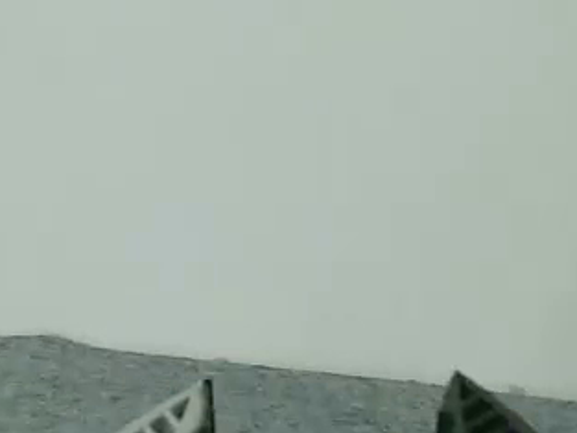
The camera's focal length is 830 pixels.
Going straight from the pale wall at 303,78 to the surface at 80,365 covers 0.240 m.
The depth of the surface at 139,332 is 0.624 m.
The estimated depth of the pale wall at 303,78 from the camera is 0.546 m.
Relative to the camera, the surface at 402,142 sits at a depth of 0.564 m.
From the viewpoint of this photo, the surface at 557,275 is 0.604 m away.
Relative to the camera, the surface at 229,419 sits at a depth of 0.526 m.
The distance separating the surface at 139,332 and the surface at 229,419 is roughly 0.130 m.
